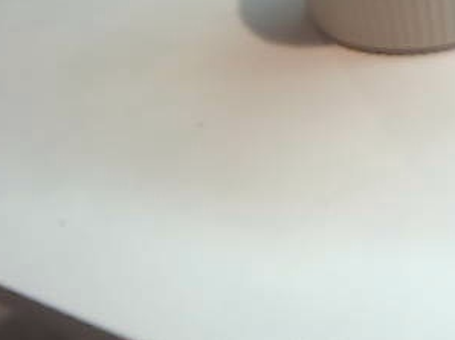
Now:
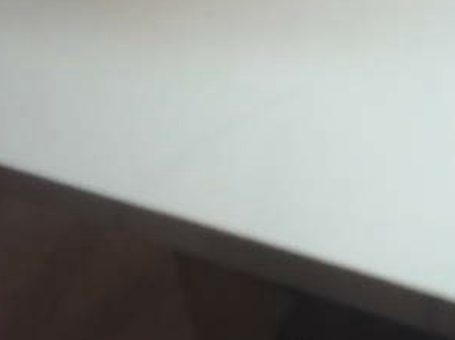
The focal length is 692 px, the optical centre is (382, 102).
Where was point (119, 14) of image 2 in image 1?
[249, 202]
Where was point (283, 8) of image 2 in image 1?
[390, 201]
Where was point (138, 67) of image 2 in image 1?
[266, 257]
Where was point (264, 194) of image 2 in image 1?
out of view
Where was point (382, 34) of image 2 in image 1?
out of view
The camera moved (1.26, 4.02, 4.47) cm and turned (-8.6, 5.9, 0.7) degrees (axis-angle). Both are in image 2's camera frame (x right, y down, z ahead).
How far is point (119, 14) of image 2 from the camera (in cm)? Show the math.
Same point in image 1: (249, 202)
Lens distortion: small
With the camera's turn undone = (249, 202) rotated by (8.6, -5.9, -0.7) degrees = (176, 101)
Parallax in y = 101 - 14 = 87 px
Pixels from centre = 101 - 102 = -1 px
Depth = (focal length * move down - pixels from centre * move ahead) / parallax = (692 * 4.02 - (-1) * 4.47) / 87 = (2781.84 - (-4.47)) / 87 = 2786.31 / 87 = 32.0 cm
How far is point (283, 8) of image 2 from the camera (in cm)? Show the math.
Same point in image 1: (390, 201)
Lens distortion: small
With the camera's turn undone = (390, 201) rotated by (8.6, -5.9, -0.7) degrees = (319, 97)
Parallax in y = 97 - 8 = 89 px
Pixels from centre = 97 - 102 = -5 px
Depth = (focal length * move down - pixels from centre * move ahead) / parallax = (692 * 4.02 - (-5) * 4.47) / 89 = (2781.84 - (-22.35)) / 89 = 2804.19 / 89 = 31.5 cm
